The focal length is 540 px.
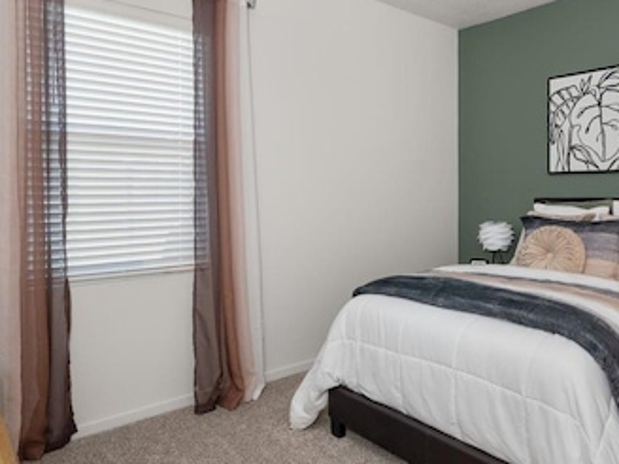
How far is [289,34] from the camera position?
354 centimetres

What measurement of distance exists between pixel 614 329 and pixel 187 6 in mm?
2765

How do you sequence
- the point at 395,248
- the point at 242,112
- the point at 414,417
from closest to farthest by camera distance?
the point at 414,417 → the point at 242,112 → the point at 395,248

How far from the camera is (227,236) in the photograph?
3194 mm

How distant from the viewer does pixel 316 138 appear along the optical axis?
3.70 meters

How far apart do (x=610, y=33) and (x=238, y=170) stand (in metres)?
2.64

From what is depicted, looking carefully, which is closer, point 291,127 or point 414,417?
point 414,417

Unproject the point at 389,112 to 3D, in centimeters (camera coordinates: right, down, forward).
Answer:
(64, -93, 408)

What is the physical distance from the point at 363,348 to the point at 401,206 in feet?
6.29

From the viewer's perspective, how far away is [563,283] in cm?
243

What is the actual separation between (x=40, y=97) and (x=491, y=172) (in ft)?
10.3

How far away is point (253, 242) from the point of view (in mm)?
3466

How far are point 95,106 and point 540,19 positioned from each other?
309cm

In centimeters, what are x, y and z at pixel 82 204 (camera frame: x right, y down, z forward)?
(-110, -15, 297)

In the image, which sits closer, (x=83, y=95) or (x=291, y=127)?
(x=83, y=95)

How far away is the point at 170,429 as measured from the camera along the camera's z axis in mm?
3020

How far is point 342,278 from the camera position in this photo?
393 cm

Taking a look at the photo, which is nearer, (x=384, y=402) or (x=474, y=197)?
(x=384, y=402)

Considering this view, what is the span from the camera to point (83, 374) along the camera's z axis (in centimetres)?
302

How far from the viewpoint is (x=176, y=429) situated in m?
3.02

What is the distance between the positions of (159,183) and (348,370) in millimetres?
1471

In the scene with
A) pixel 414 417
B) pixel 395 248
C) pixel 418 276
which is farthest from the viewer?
pixel 395 248

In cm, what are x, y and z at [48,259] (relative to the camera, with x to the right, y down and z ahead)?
(-115, 11, 275)
